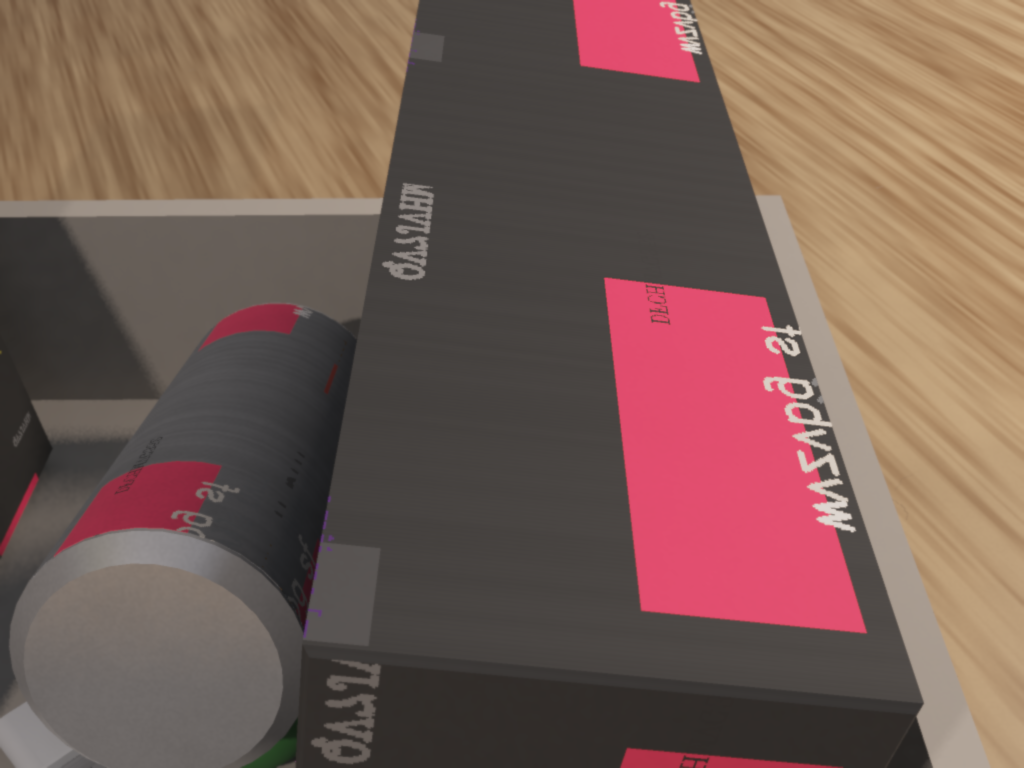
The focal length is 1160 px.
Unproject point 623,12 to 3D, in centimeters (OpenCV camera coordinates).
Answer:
(2.4, -7.9, 24.7)

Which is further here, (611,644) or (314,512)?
(314,512)

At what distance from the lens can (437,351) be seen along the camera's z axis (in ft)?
0.472

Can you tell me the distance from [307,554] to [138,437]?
52 millimetres

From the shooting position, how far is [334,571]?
0.113m

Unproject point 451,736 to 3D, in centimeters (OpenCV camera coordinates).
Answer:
(-0.6, 3.4, 11.3)

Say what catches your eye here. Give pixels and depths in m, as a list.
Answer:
- can (195, 557): 0.197 m

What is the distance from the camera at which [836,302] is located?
0.449m

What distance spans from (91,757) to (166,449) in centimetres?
5.8

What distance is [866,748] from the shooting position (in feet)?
0.375

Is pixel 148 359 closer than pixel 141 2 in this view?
Yes

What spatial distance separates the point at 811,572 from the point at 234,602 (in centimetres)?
11.0

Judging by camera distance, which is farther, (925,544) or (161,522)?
(925,544)

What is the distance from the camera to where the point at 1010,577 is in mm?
337

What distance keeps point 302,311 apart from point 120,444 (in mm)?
109

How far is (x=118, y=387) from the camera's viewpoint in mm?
397

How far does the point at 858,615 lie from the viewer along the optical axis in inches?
4.69

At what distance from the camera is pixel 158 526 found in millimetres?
199
